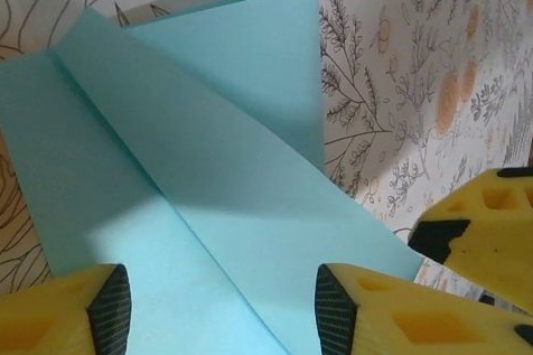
Suppose you drive the end effector forward by 2 centimetres. Would you still come up short of the paper @ 119,224? (yes/no)
no

Looking at the image, how far left or right of the fingertips is the paper @ 119,224? Roughly is fine. Write numbers in words.
left by two centimetres

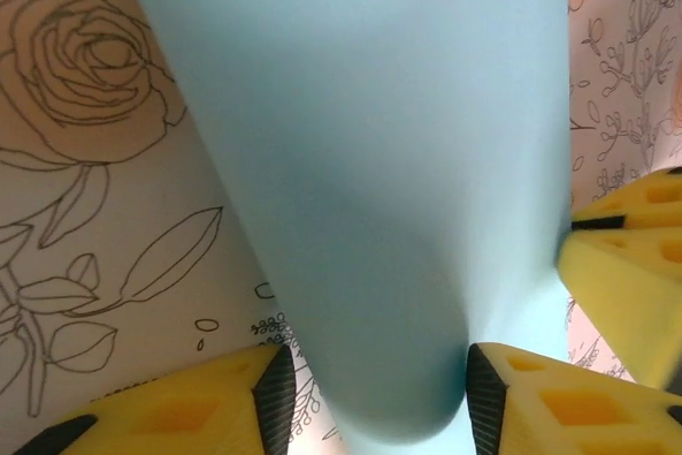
Suppose you drive the end effector forward by 4 centimetres. Would you still come up short of the turquoise paper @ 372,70? (yes/no)
no

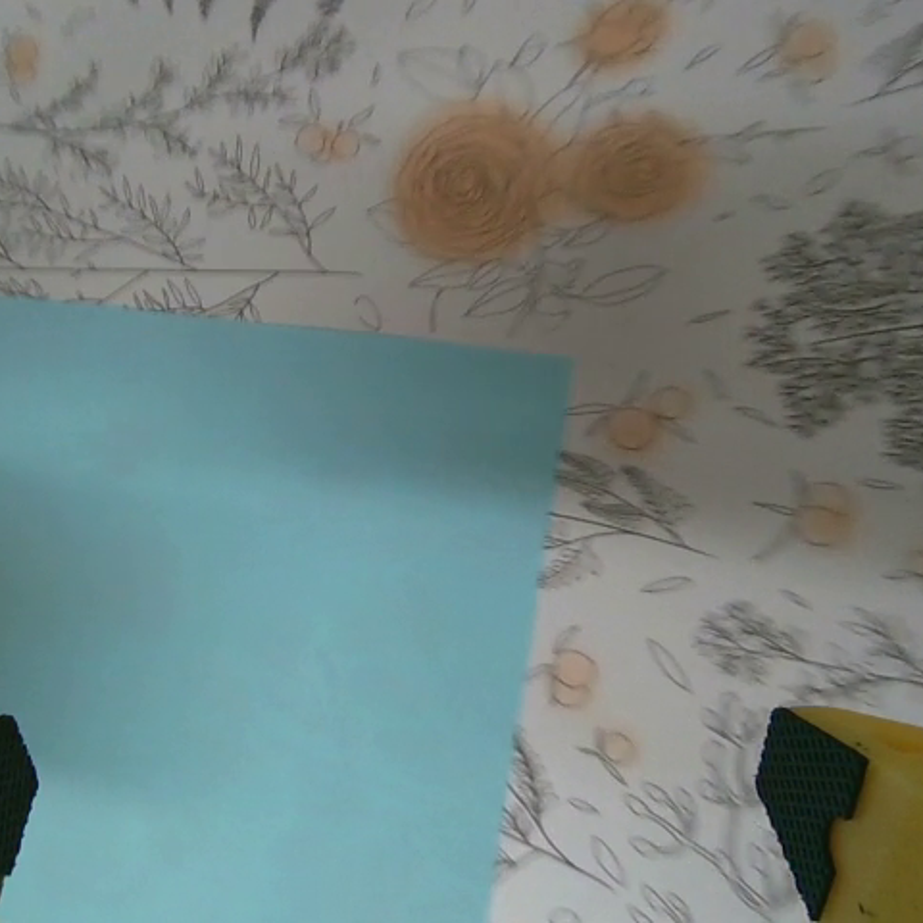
Suppose you drive the end effector forward by 8 centimetres. Would you still come up short of the turquoise paper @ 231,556? (yes/no)
yes

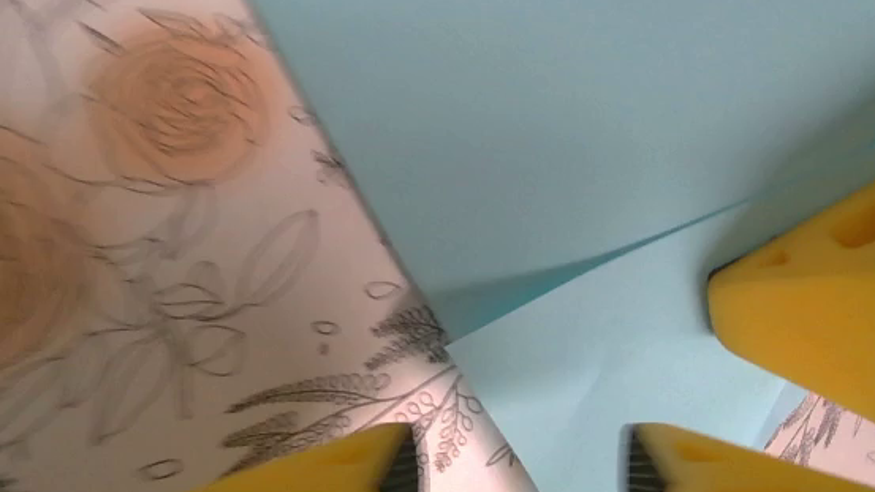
Suppose you drive the end effector forward by 4 centimetres. Would you still come up short of the paper @ 560,51? (yes/no)
yes

